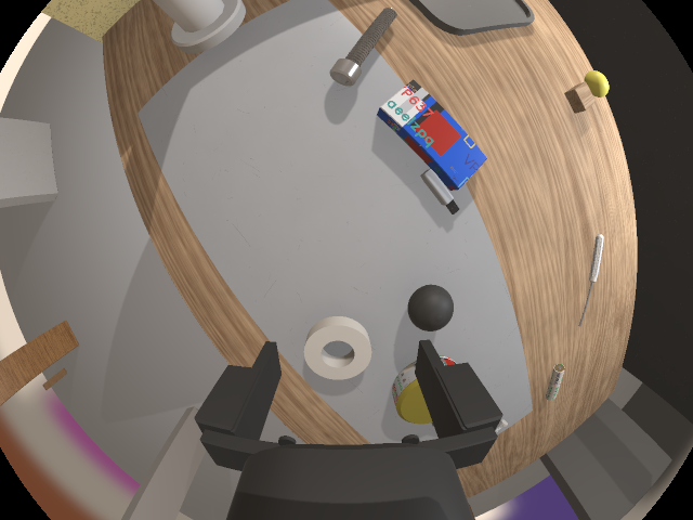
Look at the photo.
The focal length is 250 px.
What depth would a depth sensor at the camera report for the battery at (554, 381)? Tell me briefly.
I'd estimate 0.258m.

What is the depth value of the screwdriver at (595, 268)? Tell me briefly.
Approximately 0.223m.

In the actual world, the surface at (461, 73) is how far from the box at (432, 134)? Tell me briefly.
I'd say 0.099m.

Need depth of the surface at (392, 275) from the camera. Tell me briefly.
0.225m or so.

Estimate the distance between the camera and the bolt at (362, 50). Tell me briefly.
Close to 0.160m.

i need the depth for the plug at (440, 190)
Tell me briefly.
Estimated at 0.196m.

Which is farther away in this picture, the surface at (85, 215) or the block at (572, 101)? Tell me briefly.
I think the surface at (85, 215).

